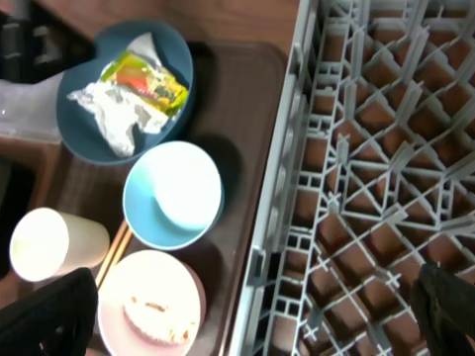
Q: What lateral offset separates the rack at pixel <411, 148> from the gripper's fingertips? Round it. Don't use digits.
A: Right thirteen centimetres.
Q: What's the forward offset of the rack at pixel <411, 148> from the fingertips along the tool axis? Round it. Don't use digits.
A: Eighteen centimetres.
